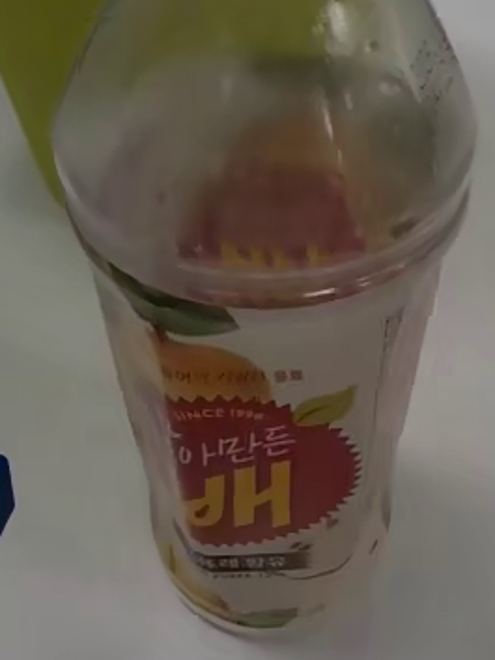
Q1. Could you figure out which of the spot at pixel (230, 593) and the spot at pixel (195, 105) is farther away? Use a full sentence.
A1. Between the spot at pixel (230, 593) and the spot at pixel (195, 105), the greater distance from the camera belongs to the spot at pixel (230, 593).

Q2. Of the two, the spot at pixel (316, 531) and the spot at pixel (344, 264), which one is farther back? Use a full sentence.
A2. Of the spot at pixel (316, 531) and the spot at pixel (344, 264), the one farther from the camera is the spot at pixel (316, 531).

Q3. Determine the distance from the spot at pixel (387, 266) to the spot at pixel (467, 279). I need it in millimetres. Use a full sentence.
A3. Measured in 3D, the distance from the spot at pixel (387, 266) to the spot at pixel (467, 279) is 194 mm.

